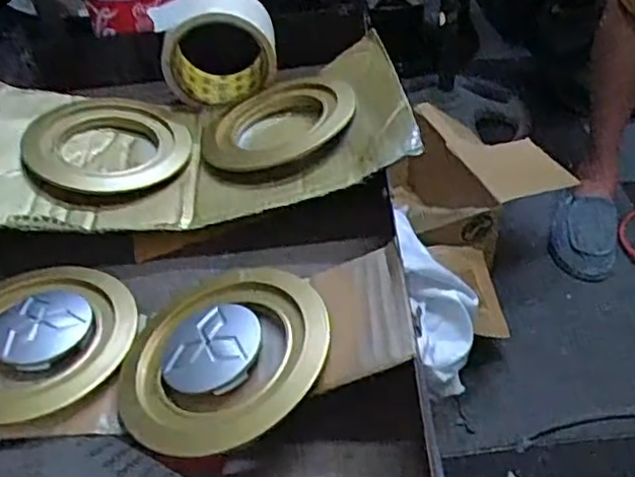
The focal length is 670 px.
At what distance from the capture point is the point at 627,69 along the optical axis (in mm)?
1205

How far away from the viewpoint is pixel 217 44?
24.64 inches

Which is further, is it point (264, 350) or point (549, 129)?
point (549, 129)

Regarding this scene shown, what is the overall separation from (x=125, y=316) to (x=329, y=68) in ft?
0.847

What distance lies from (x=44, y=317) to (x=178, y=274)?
3.41 inches

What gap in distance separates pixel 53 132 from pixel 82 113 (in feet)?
0.100

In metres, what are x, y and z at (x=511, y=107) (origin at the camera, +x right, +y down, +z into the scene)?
(0.463, -0.313, 1.587)

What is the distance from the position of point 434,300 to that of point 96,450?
1.262 feet

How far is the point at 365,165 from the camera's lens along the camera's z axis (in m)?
0.435

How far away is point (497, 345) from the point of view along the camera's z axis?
1104 millimetres

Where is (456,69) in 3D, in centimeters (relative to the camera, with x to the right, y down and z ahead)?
(38.6, -46.8, 184.2)

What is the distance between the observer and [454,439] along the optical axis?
3.399ft

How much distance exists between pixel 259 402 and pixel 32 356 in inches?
5.67

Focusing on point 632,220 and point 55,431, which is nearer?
point 55,431

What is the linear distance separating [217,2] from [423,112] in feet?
2.716

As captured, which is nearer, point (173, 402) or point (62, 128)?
point (173, 402)

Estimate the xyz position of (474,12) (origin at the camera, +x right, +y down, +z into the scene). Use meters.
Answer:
(0.389, -0.560, 1.651)

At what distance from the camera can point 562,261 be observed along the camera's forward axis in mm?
1248

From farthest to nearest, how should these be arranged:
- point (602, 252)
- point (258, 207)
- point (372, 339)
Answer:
point (602, 252), point (258, 207), point (372, 339)

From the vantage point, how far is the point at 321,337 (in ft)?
1.148

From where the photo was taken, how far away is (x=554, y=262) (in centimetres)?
124.1

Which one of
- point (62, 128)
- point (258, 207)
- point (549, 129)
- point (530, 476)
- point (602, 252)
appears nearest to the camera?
point (258, 207)

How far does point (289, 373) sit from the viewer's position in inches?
13.48
